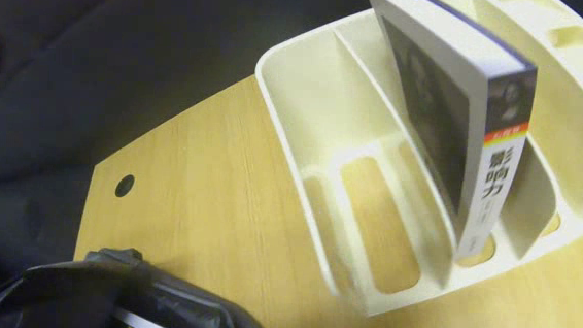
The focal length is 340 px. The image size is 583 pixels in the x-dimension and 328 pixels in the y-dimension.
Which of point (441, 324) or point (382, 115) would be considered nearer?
point (441, 324)

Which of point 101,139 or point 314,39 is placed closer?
point 314,39

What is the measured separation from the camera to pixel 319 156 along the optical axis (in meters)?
0.401

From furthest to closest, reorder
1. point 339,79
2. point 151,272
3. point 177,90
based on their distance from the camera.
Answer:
point 177,90 > point 151,272 > point 339,79

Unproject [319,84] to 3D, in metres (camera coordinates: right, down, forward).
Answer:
(0.032, -0.095, 0.338)

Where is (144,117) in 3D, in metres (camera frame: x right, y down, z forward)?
(-0.305, -0.122, 0.651)

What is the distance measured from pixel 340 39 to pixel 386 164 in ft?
0.586

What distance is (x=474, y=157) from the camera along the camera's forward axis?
15.9cm

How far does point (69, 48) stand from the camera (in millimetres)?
454

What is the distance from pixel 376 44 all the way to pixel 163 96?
462mm

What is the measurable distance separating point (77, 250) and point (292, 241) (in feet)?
1.707

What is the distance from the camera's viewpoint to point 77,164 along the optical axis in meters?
0.706

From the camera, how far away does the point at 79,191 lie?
788mm

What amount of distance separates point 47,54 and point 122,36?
14.4 cm

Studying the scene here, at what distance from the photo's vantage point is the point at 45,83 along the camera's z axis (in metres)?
0.489

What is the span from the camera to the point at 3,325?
19.1 cm

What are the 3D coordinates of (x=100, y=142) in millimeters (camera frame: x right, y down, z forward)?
(-434, -70, 674)

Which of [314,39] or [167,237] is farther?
[167,237]

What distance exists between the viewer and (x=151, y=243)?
0.493m

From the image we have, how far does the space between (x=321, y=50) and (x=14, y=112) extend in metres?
0.631

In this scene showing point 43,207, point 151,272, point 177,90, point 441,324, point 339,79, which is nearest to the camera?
point 441,324

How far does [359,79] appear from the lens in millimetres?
340

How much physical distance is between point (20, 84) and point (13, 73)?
32 mm
